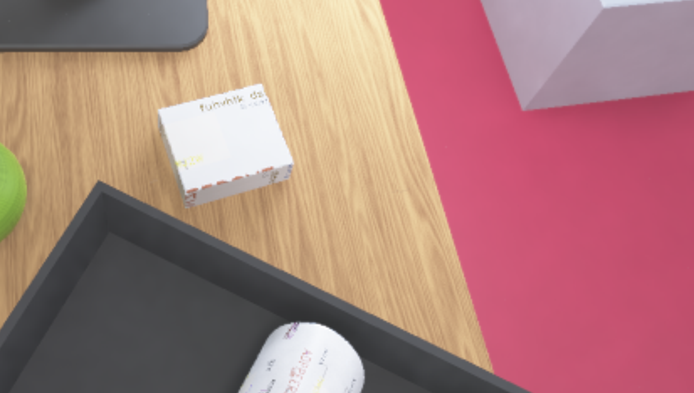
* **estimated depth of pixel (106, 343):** 20.9 inches
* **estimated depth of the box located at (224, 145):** 22.7 inches
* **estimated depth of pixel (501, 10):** 72.1 inches
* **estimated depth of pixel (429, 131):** 68.8 inches
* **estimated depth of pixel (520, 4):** 68.8 inches
